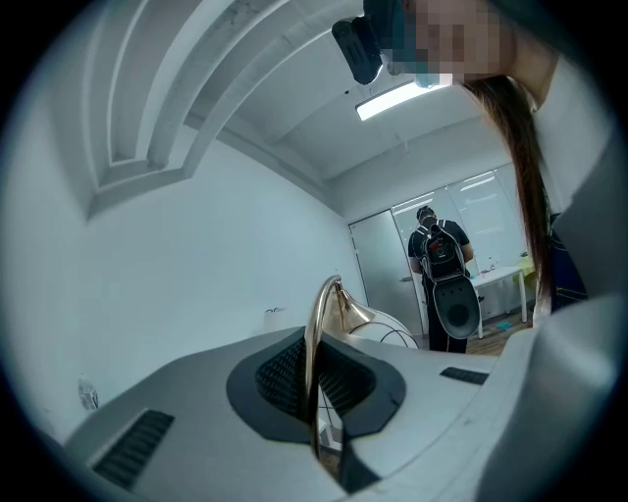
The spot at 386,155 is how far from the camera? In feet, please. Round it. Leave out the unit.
8
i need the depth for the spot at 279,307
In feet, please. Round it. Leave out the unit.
3
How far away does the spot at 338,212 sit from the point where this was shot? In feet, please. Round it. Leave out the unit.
10
